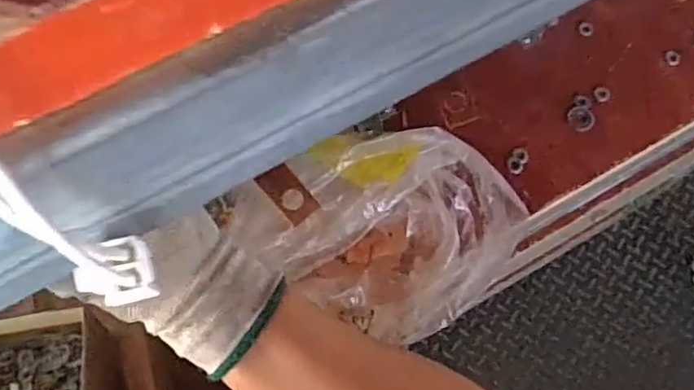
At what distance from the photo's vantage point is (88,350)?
1.202ft

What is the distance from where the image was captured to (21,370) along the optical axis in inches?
15.46

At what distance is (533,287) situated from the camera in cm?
141.8

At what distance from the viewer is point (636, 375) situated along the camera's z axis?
137.2 centimetres

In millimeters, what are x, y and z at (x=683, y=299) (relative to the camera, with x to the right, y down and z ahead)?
(759, 235, 1407)

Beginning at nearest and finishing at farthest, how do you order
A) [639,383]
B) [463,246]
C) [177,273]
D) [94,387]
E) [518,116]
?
[177,273] < [94,387] < [463,246] < [518,116] < [639,383]

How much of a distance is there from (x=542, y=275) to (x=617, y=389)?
28.9cm

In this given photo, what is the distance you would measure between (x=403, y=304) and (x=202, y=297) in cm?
15.7

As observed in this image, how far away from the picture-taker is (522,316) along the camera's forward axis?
1.398 metres

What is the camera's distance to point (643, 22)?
54.3 cm

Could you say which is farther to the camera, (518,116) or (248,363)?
(518,116)

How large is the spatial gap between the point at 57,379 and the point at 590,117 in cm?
42.7

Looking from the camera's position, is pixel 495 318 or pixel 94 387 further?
pixel 495 318

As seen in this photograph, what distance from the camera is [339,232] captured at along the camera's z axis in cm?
39.2

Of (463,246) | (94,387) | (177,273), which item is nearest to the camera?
(177,273)

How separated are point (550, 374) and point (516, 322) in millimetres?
131

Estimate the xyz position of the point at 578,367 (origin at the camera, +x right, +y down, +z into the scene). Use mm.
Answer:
(512, 382, 1377)

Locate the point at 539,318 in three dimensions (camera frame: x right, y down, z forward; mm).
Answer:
(433, 279, 1402)

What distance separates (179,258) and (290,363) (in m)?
0.078

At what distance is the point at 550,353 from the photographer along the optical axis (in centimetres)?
137.9

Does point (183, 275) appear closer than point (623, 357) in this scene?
Yes

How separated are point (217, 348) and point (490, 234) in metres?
0.203

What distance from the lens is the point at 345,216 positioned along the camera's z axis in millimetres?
391
